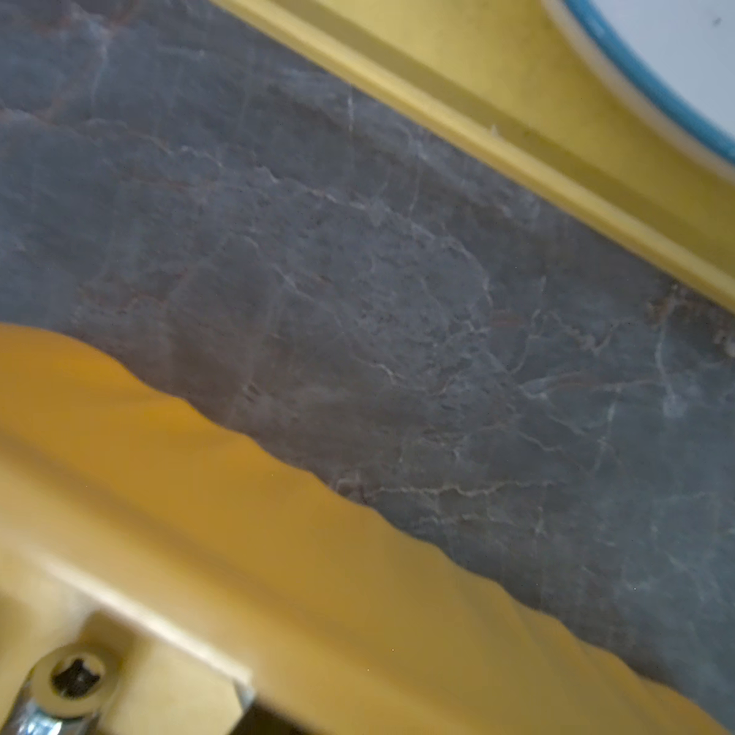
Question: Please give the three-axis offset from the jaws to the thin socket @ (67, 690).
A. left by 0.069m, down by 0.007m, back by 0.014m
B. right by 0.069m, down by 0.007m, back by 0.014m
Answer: A

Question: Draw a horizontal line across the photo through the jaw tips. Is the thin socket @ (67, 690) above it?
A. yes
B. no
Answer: B

